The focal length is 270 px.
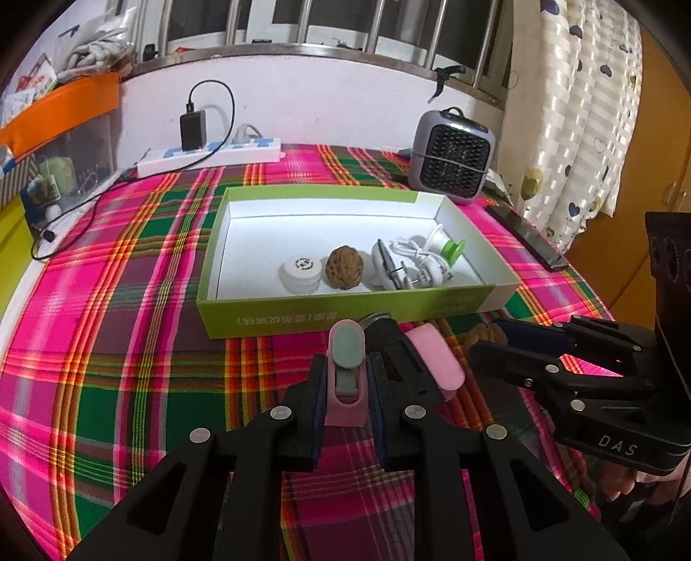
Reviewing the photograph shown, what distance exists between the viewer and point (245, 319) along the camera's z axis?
142 millimetres

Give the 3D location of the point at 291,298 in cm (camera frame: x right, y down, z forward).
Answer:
(-2.9, 0.3, 13.8)

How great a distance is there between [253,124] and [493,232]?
0.46 m

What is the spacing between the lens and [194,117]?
0.969ft

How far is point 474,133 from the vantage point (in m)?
0.28

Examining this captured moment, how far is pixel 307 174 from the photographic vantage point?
34.9cm

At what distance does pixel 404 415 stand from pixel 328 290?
0.417 feet

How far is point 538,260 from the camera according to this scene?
297 millimetres

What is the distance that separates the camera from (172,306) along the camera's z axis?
0.527ft

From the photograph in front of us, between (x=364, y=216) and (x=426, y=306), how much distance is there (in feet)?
0.46

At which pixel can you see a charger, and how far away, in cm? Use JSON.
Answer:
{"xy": [193, 131], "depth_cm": 31.1}

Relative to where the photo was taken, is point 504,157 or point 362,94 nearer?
point 362,94

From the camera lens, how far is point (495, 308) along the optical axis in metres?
0.21

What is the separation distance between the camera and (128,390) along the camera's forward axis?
11.2cm

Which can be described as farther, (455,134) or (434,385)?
(455,134)

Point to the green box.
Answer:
[346, 312]

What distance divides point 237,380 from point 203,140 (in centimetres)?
39.8

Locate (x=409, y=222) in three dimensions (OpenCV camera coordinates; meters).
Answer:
(0.071, -0.079, 0.286)

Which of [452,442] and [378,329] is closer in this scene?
[452,442]
